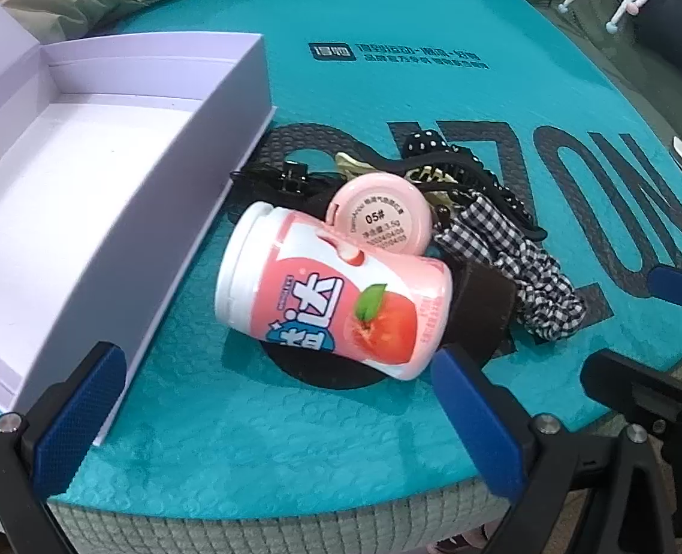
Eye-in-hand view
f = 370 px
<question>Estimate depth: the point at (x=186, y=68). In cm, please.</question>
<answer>20.2 cm.</answer>
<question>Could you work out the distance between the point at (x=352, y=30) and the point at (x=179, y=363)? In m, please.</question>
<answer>0.350 m.</answer>
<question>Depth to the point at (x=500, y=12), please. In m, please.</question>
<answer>0.405 m.</answer>
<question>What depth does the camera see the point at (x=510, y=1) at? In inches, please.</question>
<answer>16.8 in.</answer>
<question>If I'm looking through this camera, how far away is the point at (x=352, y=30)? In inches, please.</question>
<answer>12.6 in.</answer>
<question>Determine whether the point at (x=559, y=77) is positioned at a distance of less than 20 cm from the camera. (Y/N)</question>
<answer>N.</answer>
